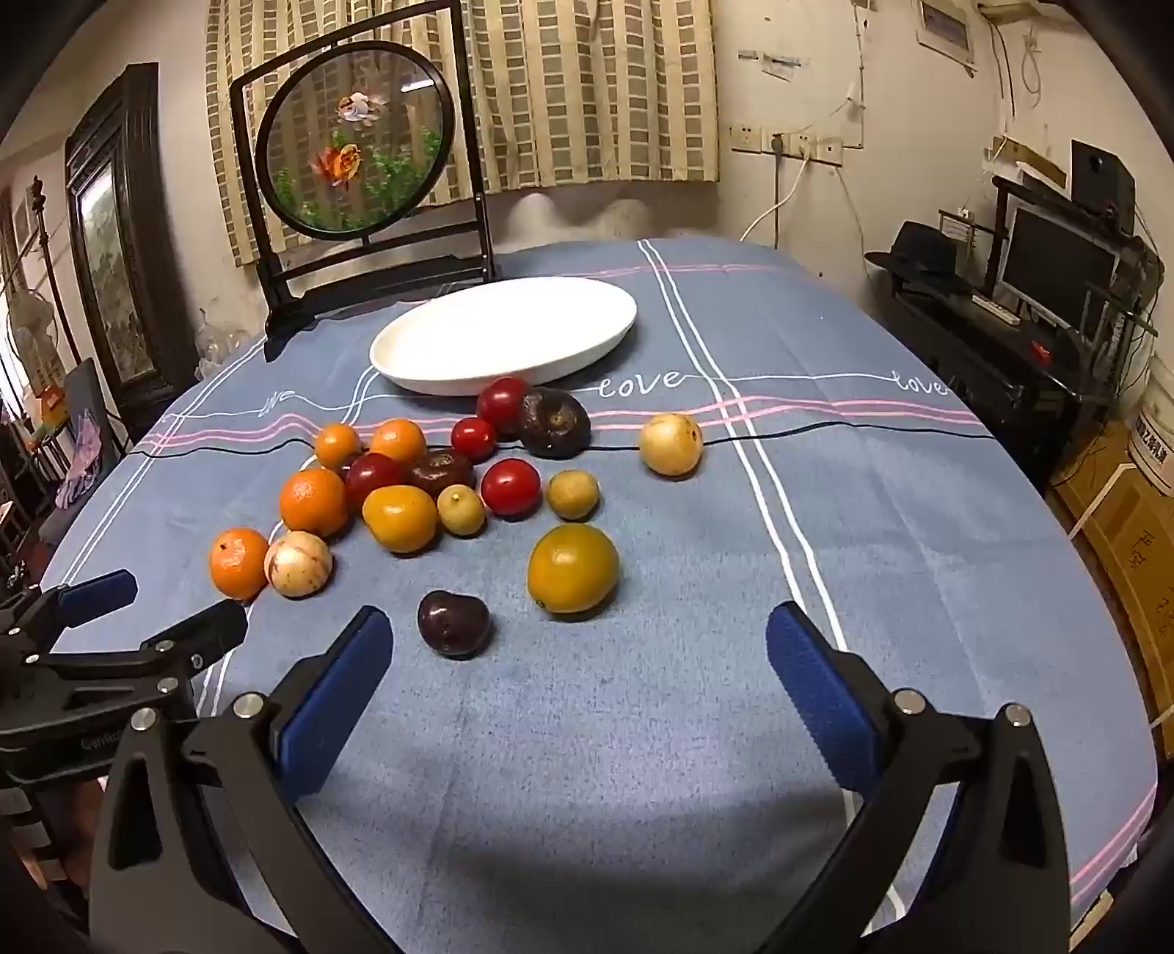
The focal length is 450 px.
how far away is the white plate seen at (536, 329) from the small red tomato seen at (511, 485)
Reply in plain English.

About 0.251 m, straight-line.

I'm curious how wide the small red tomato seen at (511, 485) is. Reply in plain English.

About 0.033 m across.

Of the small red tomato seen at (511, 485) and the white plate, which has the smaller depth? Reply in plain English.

It looks like the small red tomato is nearer.

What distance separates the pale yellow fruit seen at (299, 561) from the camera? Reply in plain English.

0.207 m, roughly.

